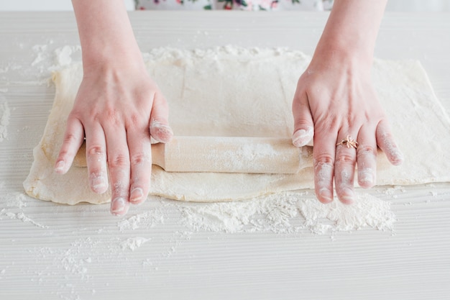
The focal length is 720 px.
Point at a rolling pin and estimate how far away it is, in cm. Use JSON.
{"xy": [224, 154], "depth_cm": 73.6}
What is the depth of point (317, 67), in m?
0.790
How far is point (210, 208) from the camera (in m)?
0.724
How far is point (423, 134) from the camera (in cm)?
79.7
